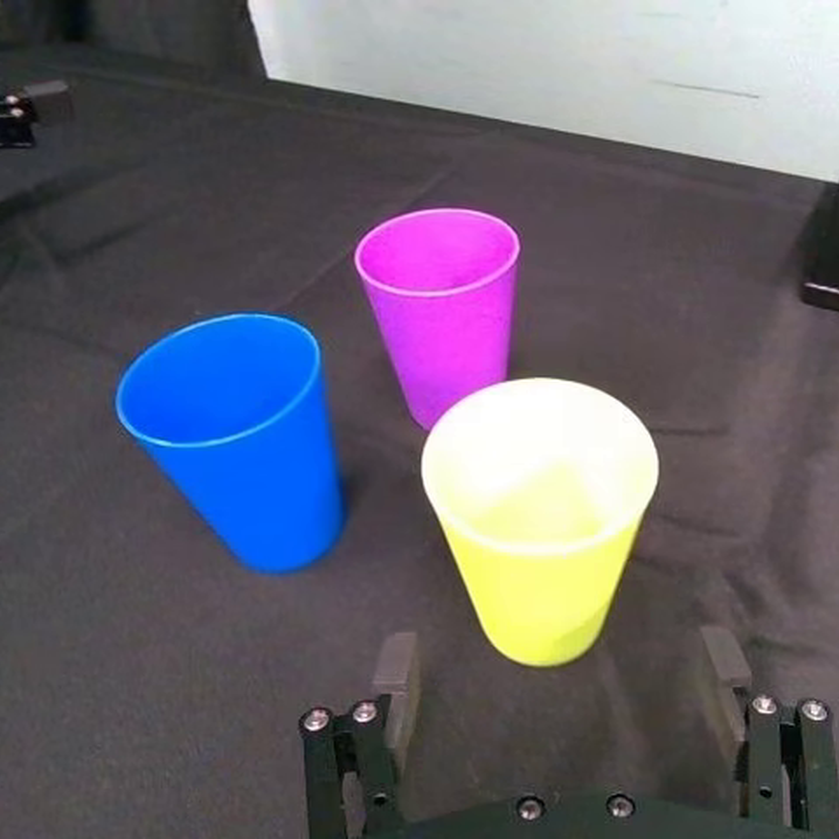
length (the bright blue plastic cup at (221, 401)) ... 9 centimeters
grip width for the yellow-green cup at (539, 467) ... 6 centimeters
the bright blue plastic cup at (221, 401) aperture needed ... 6 centimeters
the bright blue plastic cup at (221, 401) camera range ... 26 centimeters
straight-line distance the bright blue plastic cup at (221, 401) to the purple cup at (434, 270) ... 11 centimeters
